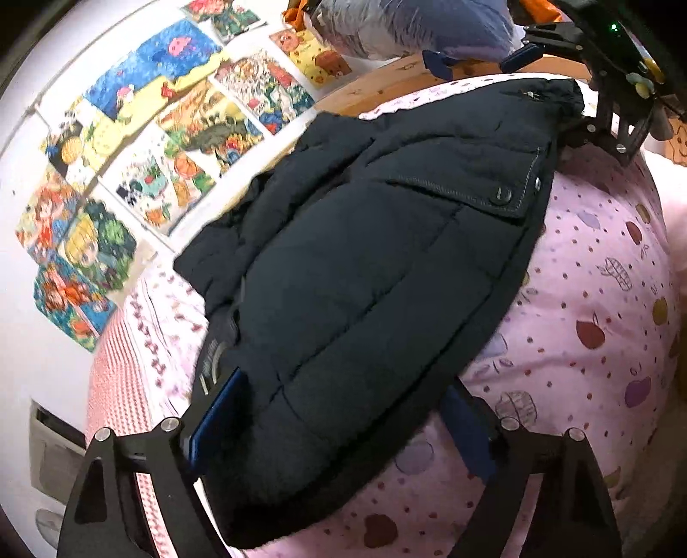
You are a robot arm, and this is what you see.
[request] Could you estimate how far the point at (213, 447) is from the camera?
[reply] around 75mm
[request] Out of the point at (262, 364) and the point at (165, 165), which is closer in?
[reply] the point at (262, 364)
[request] How far from the camera would you say the point at (344, 509) is?
[reply] around 88mm
[request] what is distance of the point at (289, 486) to the camera
[reply] around 83mm
